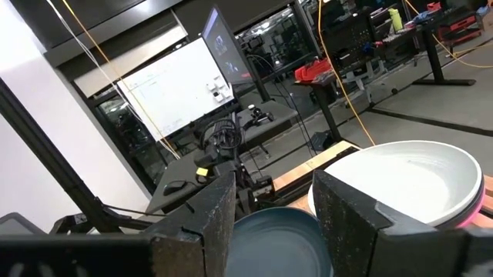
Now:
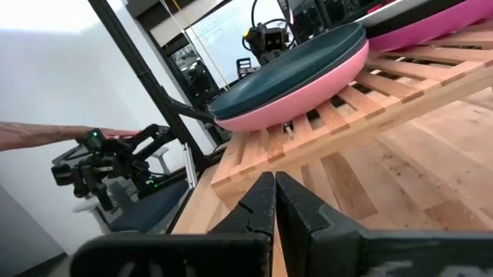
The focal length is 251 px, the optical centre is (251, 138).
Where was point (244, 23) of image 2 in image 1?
[182, 78]
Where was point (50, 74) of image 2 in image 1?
out of view
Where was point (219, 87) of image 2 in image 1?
[155, 139]
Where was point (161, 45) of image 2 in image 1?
[87, 95]
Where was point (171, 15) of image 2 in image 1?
[98, 67]
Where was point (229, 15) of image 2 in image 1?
[165, 70]
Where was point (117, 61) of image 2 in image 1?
hidden
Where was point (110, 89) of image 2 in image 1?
[19, 152]
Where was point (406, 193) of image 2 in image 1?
out of view
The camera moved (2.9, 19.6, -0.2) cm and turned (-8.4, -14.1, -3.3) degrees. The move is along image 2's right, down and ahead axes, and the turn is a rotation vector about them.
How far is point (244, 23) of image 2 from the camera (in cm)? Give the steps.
Match in image 1: (182, 78)
Lens distortion: small
Without the rotation = (182, 78) rotated by (8.4, 14.1, 3.3) degrees = (248, 38)
Disparity in y = 38 - 23 = 15 px
Pixels from centre = 38 - 138 = -100 px
Depth = (focal length · move down - pixels from centre · move ahead) / disparity = (251 · 19.6 - (-100) · (-0.2)) / 15 = (4919.6 - 20) / 15 = 4899.6 / 15 = 326.6 cm
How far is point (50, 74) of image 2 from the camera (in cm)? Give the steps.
Match in image 1: out of view, so can't triangulate
Depth ≈ 233.8 cm
